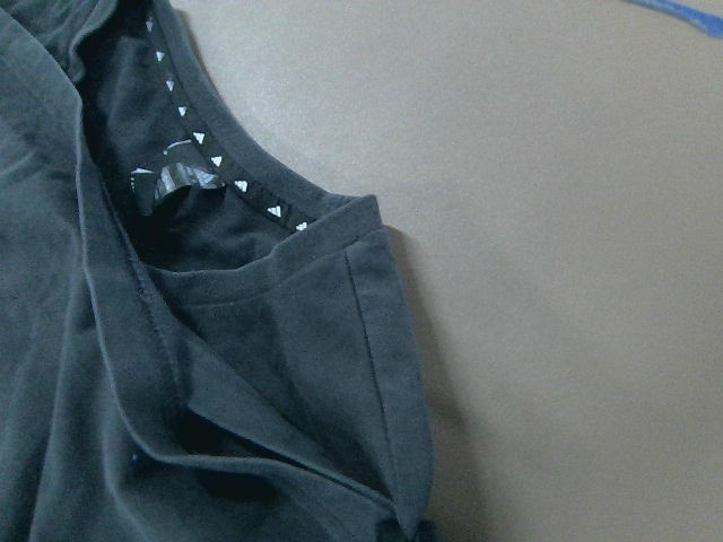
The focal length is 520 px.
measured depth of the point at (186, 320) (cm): 22.1
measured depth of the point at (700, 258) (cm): 18.9
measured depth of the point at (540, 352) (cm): 19.4
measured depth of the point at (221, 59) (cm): 26.5
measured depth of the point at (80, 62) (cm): 26.9
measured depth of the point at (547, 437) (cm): 18.7
